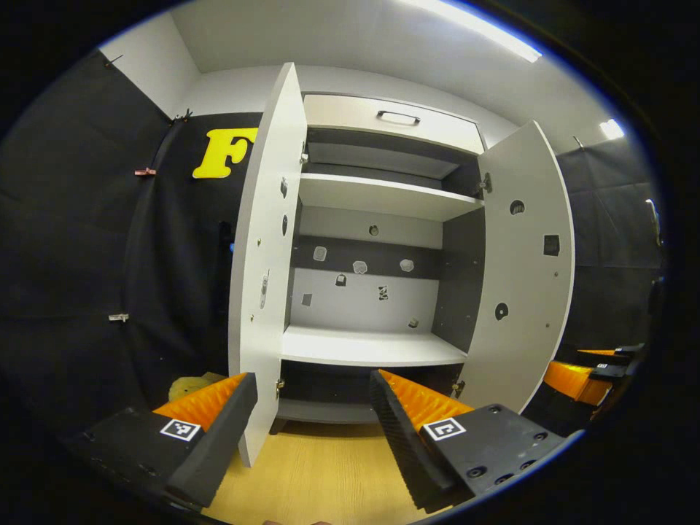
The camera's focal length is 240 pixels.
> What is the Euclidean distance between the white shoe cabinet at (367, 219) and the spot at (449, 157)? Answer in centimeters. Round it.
roughly 36 cm
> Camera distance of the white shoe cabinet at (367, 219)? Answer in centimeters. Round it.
roughly 79 cm
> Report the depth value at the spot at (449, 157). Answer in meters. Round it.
roughly 0.58 m
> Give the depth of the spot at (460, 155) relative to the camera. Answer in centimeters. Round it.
roughly 55 cm
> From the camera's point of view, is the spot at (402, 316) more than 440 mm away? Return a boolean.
true
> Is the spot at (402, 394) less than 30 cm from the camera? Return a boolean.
true
